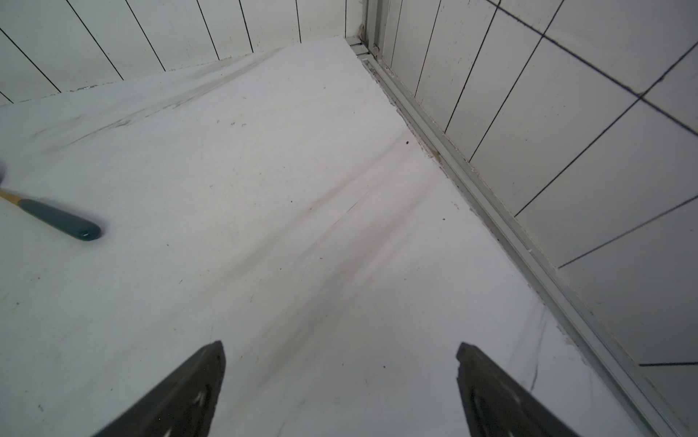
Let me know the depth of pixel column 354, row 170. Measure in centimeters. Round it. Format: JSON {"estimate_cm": 24}
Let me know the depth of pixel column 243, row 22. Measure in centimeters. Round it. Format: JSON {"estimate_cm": 35}
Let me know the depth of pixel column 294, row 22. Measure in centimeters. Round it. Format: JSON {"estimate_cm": 37}
